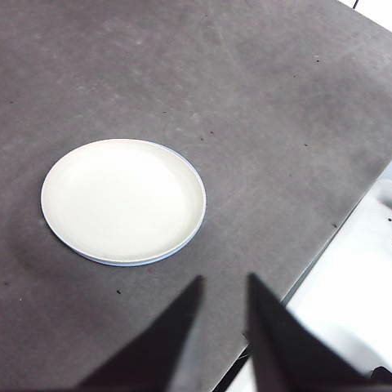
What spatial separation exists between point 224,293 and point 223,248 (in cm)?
6.2

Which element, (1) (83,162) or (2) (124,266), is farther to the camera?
(1) (83,162)

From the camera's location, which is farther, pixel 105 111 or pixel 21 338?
pixel 105 111

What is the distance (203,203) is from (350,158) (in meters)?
0.295

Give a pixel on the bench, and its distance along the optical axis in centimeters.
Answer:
(286, 98), 69.9 centimeters

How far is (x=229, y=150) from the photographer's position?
0.600 metres

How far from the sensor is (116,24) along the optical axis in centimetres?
75.0

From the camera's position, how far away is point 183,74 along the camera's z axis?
69.3 cm

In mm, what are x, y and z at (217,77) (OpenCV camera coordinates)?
(41, -226, 704)

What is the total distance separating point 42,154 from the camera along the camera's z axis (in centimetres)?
54.7

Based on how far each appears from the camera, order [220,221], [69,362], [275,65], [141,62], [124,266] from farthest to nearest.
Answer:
1. [275,65]
2. [141,62]
3. [220,221]
4. [124,266]
5. [69,362]

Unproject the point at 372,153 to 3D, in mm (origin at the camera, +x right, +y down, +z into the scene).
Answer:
(318, -77, 646)

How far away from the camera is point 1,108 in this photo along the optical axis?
1.919ft

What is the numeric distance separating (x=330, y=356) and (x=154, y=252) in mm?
411

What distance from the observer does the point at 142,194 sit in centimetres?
52.2

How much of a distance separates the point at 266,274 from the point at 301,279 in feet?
0.159

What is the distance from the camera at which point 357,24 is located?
89.8cm

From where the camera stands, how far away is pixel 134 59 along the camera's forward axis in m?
0.697
